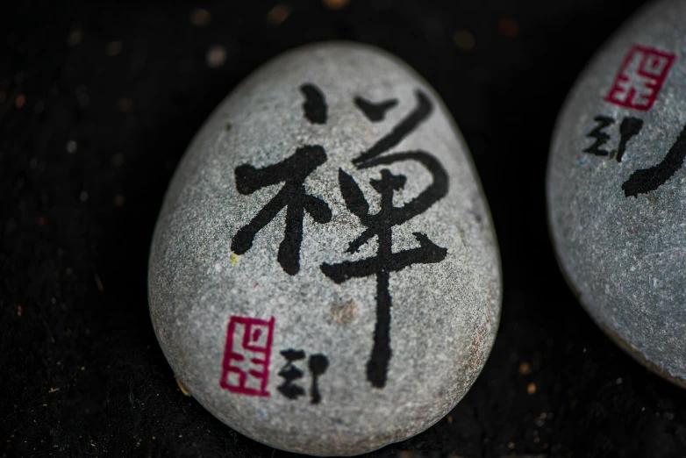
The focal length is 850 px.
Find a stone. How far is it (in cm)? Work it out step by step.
Location: (328, 257)
Edges: (321, 454), (335, 43)
Span in pixels = √((335 - 321)² + (454 - 43)²) = 411 px
Actual span ≈ 6.2 cm
Distance from the camera = focal length × actual span / span in pixels = 850 × 6.2 / 411 = 12.8 cm
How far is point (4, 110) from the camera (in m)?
0.163
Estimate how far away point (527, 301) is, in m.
0.159
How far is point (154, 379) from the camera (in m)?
0.141
